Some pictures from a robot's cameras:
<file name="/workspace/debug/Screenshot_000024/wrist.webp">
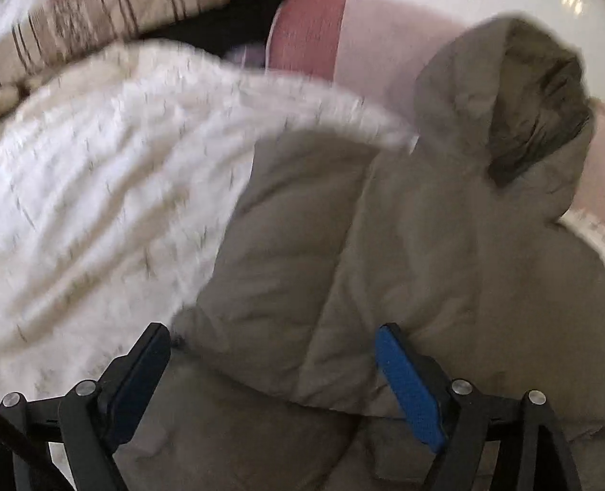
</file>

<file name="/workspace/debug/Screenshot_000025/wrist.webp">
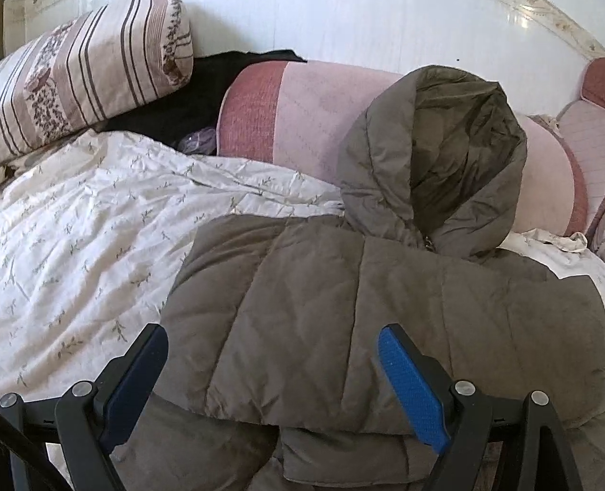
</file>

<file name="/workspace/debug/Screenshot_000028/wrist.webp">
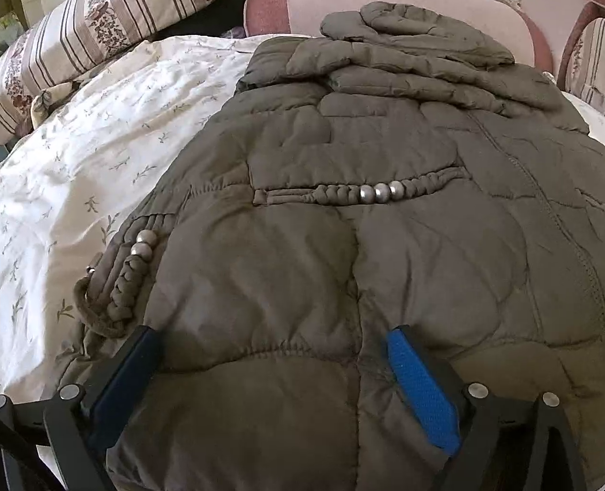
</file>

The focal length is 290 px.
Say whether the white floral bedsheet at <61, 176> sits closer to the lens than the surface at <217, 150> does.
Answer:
no
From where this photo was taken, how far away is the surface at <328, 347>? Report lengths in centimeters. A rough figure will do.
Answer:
About 10 centimetres from the camera.
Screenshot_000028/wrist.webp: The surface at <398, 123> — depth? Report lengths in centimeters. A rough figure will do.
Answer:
About 21 centimetres from the camera.
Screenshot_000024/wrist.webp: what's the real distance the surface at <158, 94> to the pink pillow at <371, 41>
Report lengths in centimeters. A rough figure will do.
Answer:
roughly 28 centimetres
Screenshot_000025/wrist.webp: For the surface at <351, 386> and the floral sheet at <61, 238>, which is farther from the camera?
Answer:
I'd go with the floral sheet at <61, 238>.
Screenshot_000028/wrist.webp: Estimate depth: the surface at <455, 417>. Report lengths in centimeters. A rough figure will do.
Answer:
Looks like 6 centimetres.
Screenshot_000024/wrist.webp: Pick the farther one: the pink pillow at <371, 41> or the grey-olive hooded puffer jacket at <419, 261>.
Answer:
The pink pillow is more distant.
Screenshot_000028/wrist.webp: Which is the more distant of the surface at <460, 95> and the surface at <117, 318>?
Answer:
The surface at <460, 95>.
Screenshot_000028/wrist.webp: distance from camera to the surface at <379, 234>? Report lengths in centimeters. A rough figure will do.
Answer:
14 centimetres or so.
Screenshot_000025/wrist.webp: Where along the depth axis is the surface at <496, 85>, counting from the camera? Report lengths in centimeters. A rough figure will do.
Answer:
28 centimetres or so.
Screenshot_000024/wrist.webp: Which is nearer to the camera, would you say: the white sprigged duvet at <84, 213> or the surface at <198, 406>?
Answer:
The surface at <198, 406>, it seems.
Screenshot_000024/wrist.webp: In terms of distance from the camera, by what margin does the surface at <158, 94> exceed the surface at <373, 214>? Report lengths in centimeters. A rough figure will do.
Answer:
Roughly 16 centimetres.
